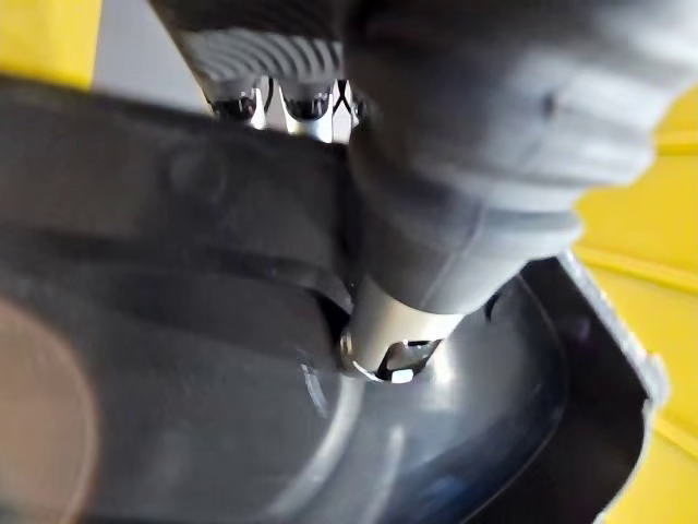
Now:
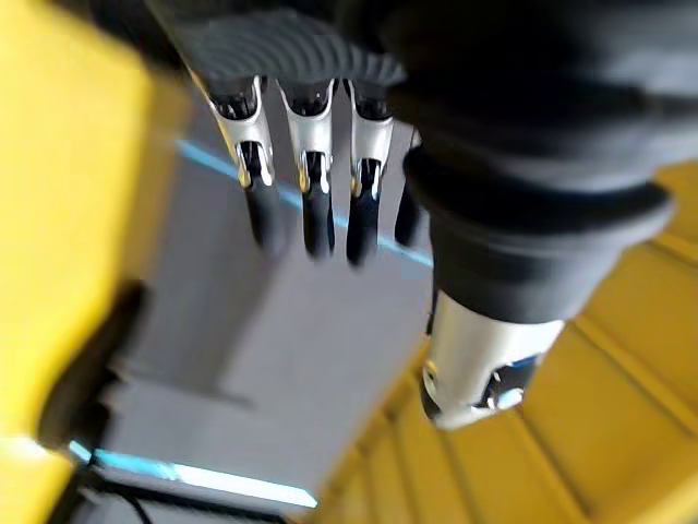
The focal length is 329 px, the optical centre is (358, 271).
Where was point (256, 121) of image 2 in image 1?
moved
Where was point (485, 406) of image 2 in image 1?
on the gripper
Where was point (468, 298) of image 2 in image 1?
on the gripper
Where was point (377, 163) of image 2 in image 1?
moved
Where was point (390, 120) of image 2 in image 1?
moved
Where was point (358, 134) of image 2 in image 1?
moved
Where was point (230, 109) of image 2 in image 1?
on the gripper
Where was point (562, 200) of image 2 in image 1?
on the gripper
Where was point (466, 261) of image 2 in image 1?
on the gripper
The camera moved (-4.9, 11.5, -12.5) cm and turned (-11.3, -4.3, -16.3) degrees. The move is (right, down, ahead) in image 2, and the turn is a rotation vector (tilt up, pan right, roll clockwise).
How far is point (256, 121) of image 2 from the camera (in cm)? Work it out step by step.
Match in image 1: it moved, so can't triangulate
Estimated depth ≈ 13.7 cm
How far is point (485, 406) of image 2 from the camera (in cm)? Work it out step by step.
Match in image 1: it moves with the camera, so can't triangulate
Estimated depth ≈ 8.8 cm
